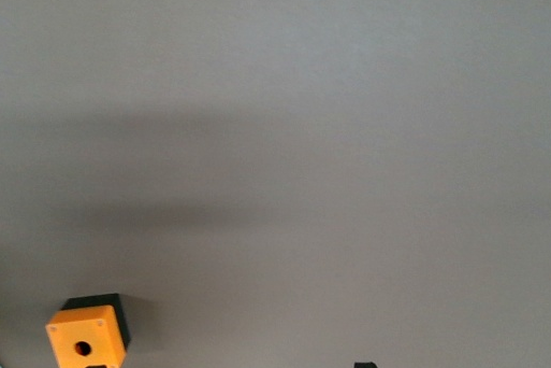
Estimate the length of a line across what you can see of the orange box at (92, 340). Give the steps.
Actual size ≈ 8.1 cm
Edges: (52, 345), (121, 337)
Size in pixels = sqrt((121 - 52)^2 + (345 - 337)^2) = 69 px
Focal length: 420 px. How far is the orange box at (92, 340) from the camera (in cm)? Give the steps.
Distance from the camera = focal length * actual size / size in pixels = 420 * 8.1 / 69 = 49.3 cm
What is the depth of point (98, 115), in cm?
47.6
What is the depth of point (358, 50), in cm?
45.9
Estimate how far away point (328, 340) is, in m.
0.58
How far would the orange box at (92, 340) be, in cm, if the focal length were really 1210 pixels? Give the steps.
Distance from the camera = focal length * actual size / size in pixels = 1210 * 8.1 / 69 = 142.0 cm
